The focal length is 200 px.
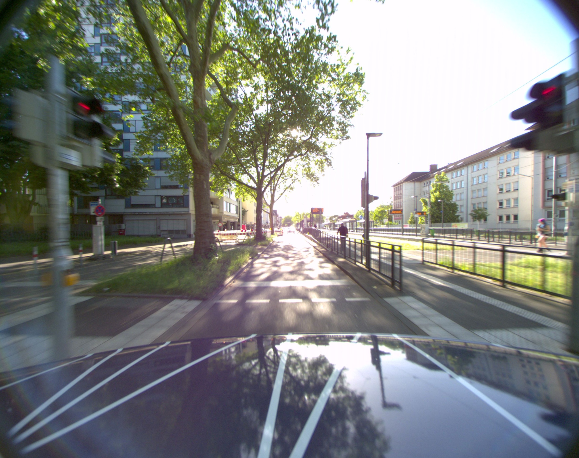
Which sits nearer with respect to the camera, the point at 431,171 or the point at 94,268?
the point at 94,268

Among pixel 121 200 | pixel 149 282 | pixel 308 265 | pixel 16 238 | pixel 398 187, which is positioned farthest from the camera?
pixel 398 187

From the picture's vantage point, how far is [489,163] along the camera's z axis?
46.6 m

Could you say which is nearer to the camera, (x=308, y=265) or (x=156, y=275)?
(x=156, y=275)

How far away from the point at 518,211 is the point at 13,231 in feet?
253

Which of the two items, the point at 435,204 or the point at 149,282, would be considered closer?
the point at 149,282

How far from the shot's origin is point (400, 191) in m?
73.8

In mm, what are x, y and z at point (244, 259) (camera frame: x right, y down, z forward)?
(-2086, 1279, 9115)

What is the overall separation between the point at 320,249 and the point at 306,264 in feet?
15.8

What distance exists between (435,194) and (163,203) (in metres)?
57.5

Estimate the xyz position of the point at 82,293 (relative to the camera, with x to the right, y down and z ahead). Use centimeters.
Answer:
(-535, 160, 523)

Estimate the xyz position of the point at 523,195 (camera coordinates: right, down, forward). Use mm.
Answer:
(45486, -6970, 39689)

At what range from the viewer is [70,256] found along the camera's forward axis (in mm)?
11717

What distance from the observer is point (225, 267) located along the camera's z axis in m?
7.30

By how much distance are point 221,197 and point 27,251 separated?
2017 centimetres

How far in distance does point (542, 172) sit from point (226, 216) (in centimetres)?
5198

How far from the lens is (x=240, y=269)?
7643 millimetres

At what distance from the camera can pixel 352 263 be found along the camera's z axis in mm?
8426

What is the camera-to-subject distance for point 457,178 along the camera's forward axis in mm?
55574

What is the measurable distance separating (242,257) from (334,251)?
16.2ft

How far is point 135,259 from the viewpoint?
11582 mm

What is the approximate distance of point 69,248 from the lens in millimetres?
13028

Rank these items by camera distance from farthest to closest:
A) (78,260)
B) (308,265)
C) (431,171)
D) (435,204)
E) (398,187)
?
(398,187) → (431,171) → (435,204) → (78,260) → (308,265)
